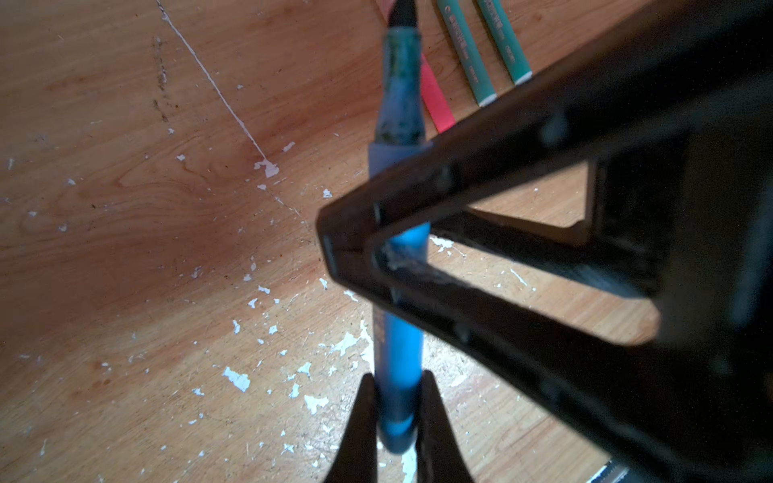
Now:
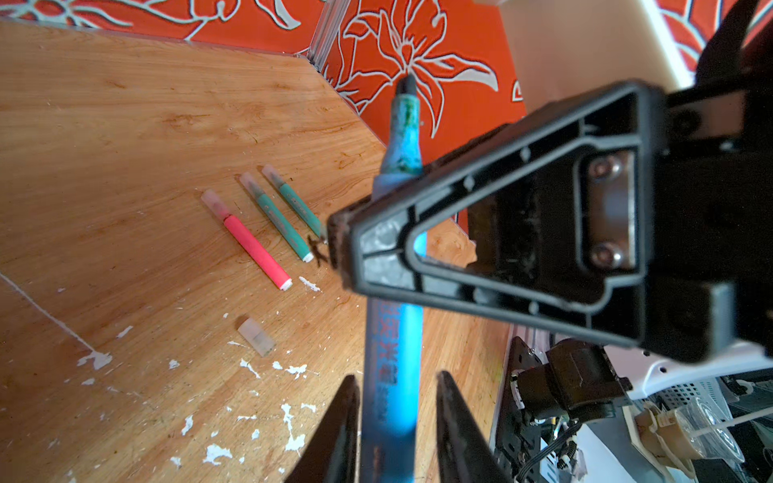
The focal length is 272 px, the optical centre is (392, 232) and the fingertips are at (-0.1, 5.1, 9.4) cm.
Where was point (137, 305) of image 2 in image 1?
[299, 120]
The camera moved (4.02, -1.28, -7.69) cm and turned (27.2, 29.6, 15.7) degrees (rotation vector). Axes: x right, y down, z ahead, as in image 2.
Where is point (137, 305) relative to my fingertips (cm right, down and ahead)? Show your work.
Same point in image 1: (299, 120)
Lens distortion: small
With the camera's turn undone = (299, 120) rotated by (-27.2, -29.6, -15.7) degrees = (79, 303)
Parallax in x = 79 - 137 = -58 px
Pixels from centre = 79 - 392 = -313 px
Depth = (focal length * move right - pixels from centre * move ahead) / parallax = (272 * 4.02 - (-313) * (-7.69)) / (-58) = (1093.44 - 2406.97) / (-58) = -1313.53 / (-58) = 22.6 cm
Right of the camera ~ -21.4 cm
Down from the camera ~ 5.7 cm
From the fingertips = (right, down, depth) - fingertips = (-21.4, 5.7, 22.6) - (-0.1, 5.1, 9.4) = (-21.3, 0.6, 13.2) cm
Between the fingers? no
